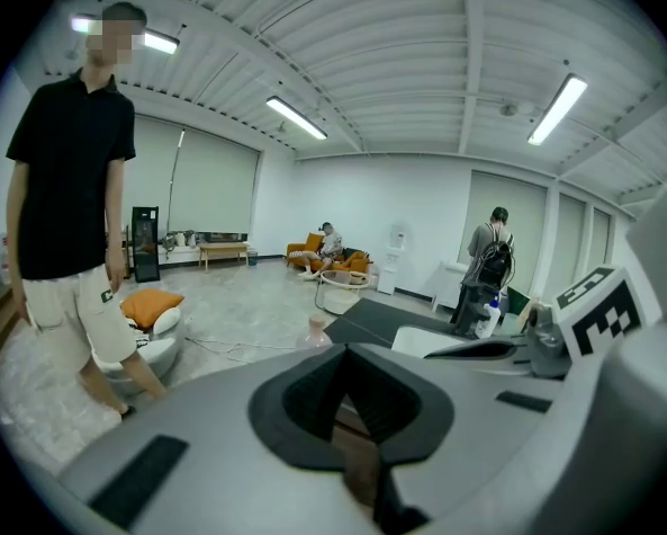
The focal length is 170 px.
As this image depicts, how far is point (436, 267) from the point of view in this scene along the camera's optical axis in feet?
8.37

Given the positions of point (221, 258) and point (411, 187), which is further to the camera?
point (221, 258)

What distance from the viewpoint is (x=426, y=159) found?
234.5 centimetres

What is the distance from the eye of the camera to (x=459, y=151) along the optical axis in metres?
1.86

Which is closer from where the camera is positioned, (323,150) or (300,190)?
(323,150)

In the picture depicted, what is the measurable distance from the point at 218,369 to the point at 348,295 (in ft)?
4.53

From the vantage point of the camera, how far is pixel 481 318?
1.126 feet

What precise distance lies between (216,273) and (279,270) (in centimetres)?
111.8

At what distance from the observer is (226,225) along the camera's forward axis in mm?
3025

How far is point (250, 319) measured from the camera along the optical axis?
5.111ft

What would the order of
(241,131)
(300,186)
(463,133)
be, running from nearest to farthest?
(463,133) < (241,131) < (300,186)

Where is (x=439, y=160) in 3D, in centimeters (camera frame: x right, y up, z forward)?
(176.1, 180.1, 224.3)

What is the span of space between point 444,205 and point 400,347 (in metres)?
2.78

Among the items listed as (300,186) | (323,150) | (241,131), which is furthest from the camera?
(300,186)

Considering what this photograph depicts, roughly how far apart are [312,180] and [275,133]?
1.28 metres

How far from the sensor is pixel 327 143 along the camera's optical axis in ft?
9.86

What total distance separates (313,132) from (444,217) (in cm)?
245.2

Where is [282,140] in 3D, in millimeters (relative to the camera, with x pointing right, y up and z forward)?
(-1123, 2720, 3056)

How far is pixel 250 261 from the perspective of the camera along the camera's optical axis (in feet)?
10.33

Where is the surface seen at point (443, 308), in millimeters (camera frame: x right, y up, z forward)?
(1815, -687, 2452)

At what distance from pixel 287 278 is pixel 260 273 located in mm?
510

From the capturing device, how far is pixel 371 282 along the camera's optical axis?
9.676 feet

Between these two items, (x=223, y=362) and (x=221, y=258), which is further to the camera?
(x=221, y=258)
